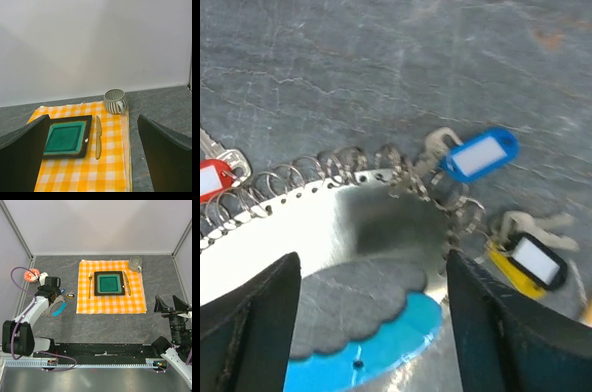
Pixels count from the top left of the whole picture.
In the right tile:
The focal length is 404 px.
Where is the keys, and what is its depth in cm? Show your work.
Pixel: (433, 148)
Edge pixels: (414, 167), (453, 131)
Size in the image = √((453 - 414)² + (167 - 131)²) = 53 px
Real size ≈ 3.2 cm
Depth = focal length · real size / size in the image = 404 · 3.2 / 53 = 24.4 cm
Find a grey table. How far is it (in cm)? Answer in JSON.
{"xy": [351, 27], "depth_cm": 23.4}
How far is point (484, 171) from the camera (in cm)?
23.2
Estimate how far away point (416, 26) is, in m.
0.236
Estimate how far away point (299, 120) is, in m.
0.235
